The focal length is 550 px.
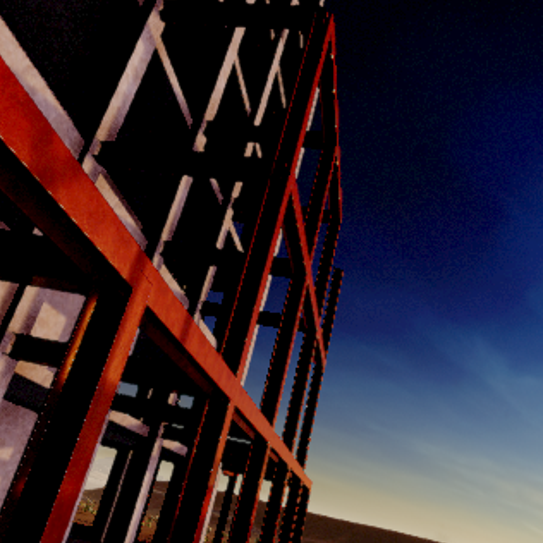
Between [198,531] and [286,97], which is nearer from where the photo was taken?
[198,531]

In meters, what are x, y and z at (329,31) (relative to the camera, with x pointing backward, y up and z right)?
(-11.34, 4.97, 1.19)

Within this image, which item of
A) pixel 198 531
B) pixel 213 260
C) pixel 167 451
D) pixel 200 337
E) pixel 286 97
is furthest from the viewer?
pixel 286 97

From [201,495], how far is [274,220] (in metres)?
4.52

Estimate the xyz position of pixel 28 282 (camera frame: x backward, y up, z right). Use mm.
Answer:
(-5005, -99, -2207)

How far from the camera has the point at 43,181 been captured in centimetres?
325

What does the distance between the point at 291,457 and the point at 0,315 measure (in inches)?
365

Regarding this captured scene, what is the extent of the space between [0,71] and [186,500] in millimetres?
6499

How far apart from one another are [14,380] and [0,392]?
1990mm

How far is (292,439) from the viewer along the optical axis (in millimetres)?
15684

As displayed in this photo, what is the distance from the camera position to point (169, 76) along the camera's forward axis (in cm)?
1389

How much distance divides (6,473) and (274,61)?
56.7 ft

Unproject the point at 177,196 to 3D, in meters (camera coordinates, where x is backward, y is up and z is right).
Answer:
(-14.78, 2.01, -2.52)

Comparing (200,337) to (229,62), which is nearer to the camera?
(200,337)

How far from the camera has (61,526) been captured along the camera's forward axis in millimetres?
4026

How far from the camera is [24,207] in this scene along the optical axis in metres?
3.66

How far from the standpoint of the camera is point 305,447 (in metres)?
19.4

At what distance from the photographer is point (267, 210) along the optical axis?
965 cm

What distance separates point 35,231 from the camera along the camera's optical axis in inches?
375

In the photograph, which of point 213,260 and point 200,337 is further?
point 213,260

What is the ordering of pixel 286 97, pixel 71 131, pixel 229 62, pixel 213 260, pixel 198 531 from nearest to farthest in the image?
pixel 198 531 < pixel 71 131 < pixel 213 260 < pixel 229 62 < pixel 286 97

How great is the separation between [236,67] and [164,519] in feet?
50.9

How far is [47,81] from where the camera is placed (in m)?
15.2
